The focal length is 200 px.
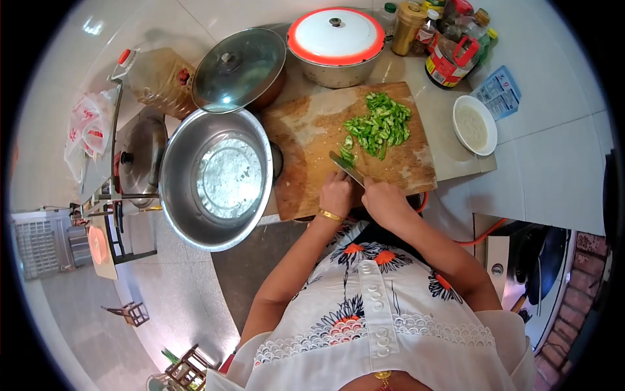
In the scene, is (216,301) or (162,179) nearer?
(162,179)

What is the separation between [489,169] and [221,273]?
156.5cm

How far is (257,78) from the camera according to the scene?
479mm

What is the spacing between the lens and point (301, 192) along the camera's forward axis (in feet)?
1.512

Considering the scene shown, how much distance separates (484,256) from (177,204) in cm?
108.0

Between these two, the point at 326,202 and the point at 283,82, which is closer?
the point at 326,202

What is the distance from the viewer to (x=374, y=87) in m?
0.429

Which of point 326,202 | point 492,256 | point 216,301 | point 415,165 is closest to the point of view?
point 326,202

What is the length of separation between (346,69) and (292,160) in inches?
9.69

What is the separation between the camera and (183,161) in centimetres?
48.3

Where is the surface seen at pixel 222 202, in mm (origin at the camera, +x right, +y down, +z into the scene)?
(-247, 8, 496)

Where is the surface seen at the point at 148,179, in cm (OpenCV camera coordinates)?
(-48.6, -5.8, 43.1)

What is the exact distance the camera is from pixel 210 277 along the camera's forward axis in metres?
1.275

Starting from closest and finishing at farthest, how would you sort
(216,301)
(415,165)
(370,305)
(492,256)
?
(370,305)
(415,165)
(492,256)
(216,301)

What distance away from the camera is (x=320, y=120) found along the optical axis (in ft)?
1.480

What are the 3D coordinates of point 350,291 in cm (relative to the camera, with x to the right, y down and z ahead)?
(4.5, 11.6, 23.1)

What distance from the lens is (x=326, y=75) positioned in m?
0.386

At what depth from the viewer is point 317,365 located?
15.4cm

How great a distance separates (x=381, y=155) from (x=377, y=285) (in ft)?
1.001

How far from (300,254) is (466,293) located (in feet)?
0.966

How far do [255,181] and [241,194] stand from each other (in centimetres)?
5.2

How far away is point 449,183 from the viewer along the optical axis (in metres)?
0.714
